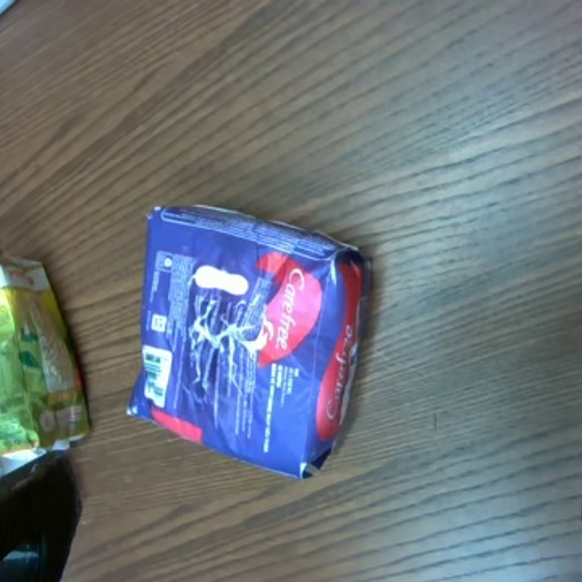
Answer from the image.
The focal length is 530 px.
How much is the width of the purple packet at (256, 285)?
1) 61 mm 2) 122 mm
2
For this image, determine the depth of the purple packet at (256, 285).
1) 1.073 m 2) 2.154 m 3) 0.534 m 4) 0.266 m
4
